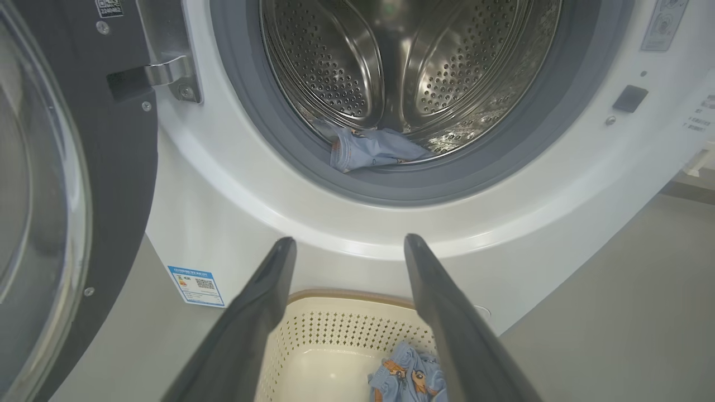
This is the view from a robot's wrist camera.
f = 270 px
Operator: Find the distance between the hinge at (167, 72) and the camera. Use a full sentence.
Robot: Relative to the camera, the hinge at (167, 72) sits at a depth of 20.4 cm.
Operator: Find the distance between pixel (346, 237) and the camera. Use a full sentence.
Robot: Relative to the camera, pixel (346, 237) sits at a depth of 35.8 cm.
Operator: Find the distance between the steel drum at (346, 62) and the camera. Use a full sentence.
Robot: Relative to the camera, the steel drum at (346, 62) sits at a depth of 49.7 cm.
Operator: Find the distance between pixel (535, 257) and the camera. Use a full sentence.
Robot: Relative to the camera, pixel (535, 257) sits at a depth of 35.0 cm.
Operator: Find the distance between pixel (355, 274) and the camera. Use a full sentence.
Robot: Relative to the camera, pixel (355, 274) sits at a depth of 39.0 cm.
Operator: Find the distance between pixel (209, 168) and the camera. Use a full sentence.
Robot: Relative to the camera, pixel (209, 168) sits at a depth of 28.3 cm.
